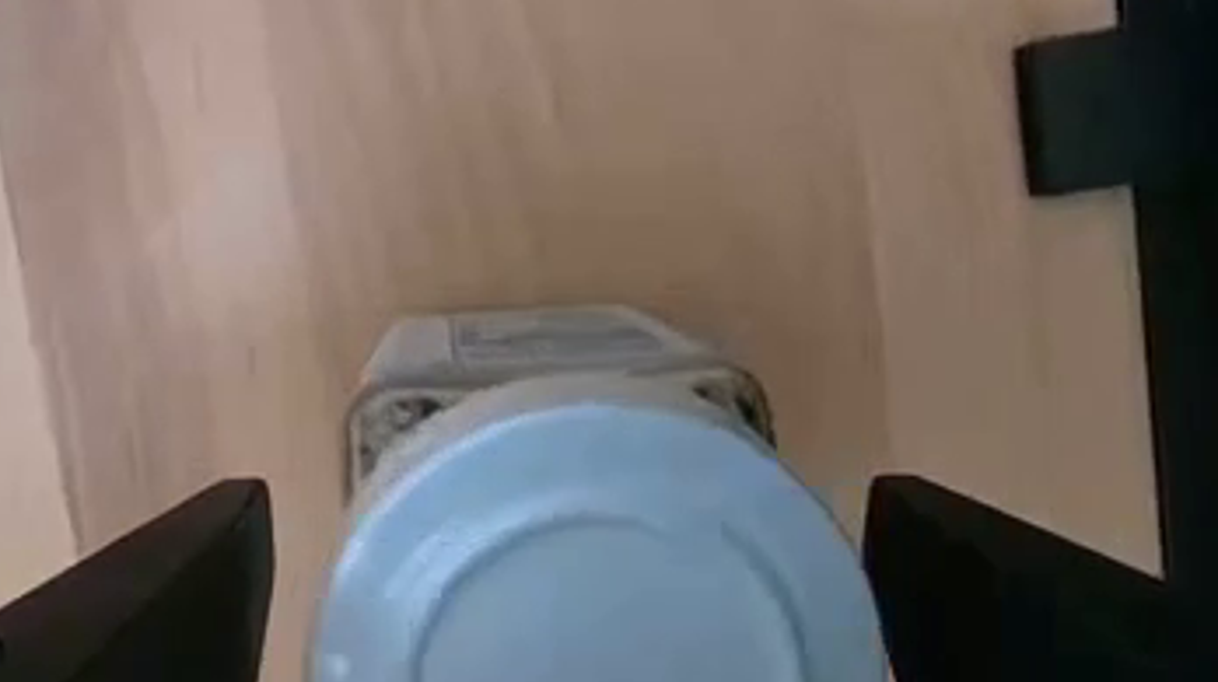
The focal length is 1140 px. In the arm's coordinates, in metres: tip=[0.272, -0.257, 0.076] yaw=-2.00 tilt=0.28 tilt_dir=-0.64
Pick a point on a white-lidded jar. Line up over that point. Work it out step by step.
White-lidded jar: at (600, 659)
Spot straight below the gripper: (555, 540)
Error right in the picture ≈ 0.000 m
Error up in the picture ≈ -0.002 m
Picture right, in the arm's axes = (cos(yaw), sin(yaw)) = (cos(-2.00), sin(-2.00)) = (-0.416, -0.909)
Picture up, in the arm's axes = (-sin(yaw), cos(yaw)) = (0.909, -0.416)
Move = error right × picture right + error up × picture up = 0.000 × (-0.416, -0.909) + (-0.002) × (0.909, -0.416) = (-0.002, 0.001) m
New position = tip + move = (0.272, -0.257) + (-0.002, 0.001) = (0.270, -0.256) m
Distance to move = √((-0.002)² + 0.001²) = 0.002 m
Lined up to begin with (within 0.02 m)? 0.002 < 0.02, so yes
